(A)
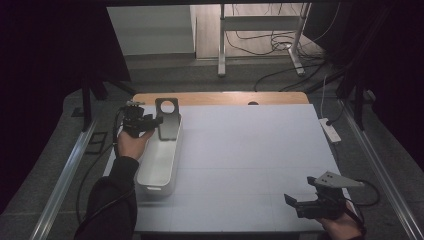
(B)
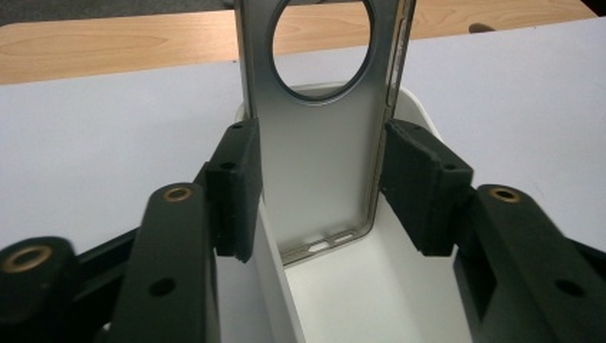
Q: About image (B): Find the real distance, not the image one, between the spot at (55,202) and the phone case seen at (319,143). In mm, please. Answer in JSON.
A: {"answer_mm": 173}
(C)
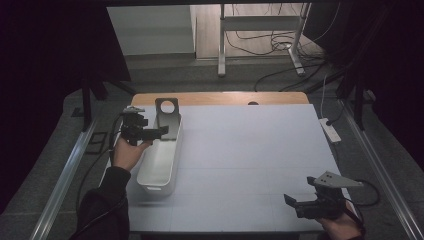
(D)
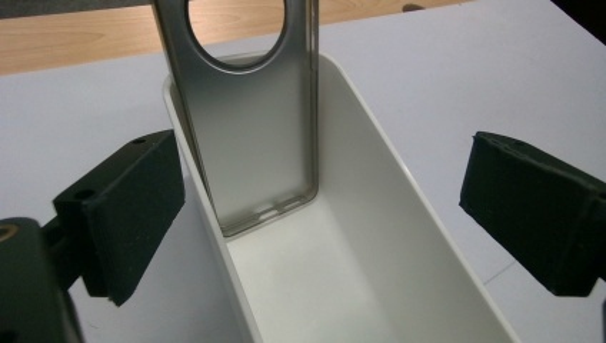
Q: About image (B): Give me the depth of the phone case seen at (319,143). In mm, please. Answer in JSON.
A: {"answer_mm": 165}
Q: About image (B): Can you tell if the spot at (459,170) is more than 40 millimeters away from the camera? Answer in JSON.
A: {"answer": true}
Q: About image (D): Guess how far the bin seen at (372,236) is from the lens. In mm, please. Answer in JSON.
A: {"answer_mm": 192}
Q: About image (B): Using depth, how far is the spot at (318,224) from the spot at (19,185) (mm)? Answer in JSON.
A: {"answer_mm": 194}
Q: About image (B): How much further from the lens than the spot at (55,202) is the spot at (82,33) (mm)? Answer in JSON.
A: {"answer_mm": 97}
